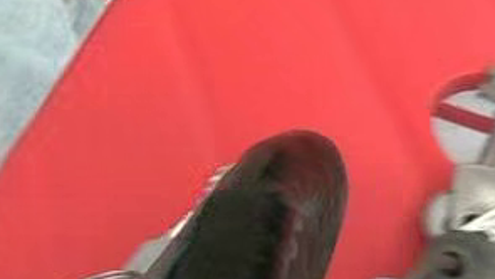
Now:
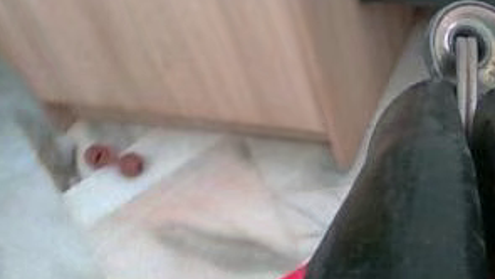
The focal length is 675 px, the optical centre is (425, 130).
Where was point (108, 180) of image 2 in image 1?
out of view
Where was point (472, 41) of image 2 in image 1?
moved
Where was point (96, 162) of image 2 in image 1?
out of view
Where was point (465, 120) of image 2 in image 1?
moved
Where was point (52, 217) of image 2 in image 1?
out of view
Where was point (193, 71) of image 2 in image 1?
out of view
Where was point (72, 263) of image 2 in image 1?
out of view
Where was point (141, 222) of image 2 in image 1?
out of view
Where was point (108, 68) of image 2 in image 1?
out of view
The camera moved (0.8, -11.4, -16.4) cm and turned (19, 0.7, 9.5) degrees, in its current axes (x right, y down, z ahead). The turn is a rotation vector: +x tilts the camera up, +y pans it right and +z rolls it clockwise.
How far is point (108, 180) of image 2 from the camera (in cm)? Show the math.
Match in image 1: out of view, so can't triangulate
Estimated depth ~ 111.1 cm
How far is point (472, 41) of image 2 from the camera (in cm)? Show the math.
Match in image 1: it moved, so can't triangulate
Estimated depth ~ 9.8 cm
